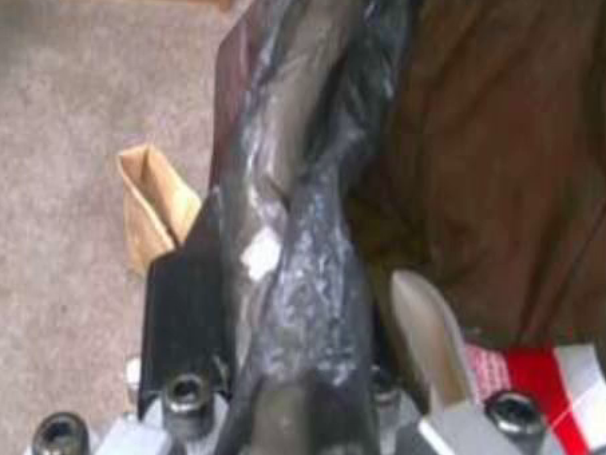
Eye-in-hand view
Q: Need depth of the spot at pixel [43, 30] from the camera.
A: 867 millimeters
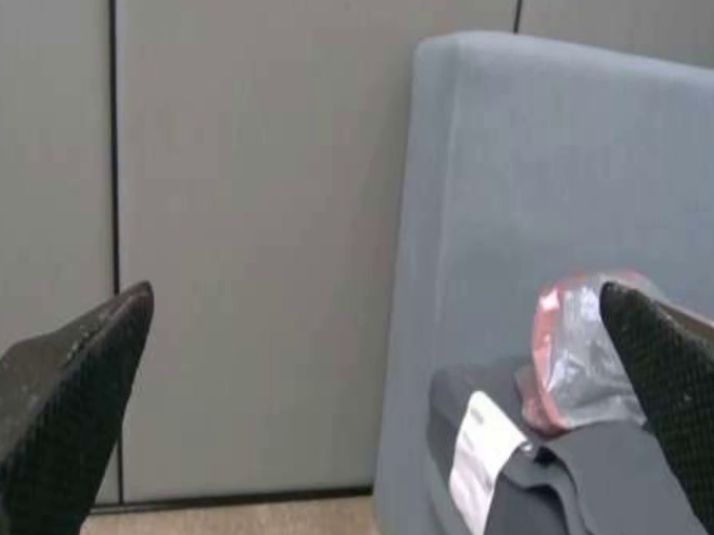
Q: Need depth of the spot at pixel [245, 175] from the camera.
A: 731 millimeters
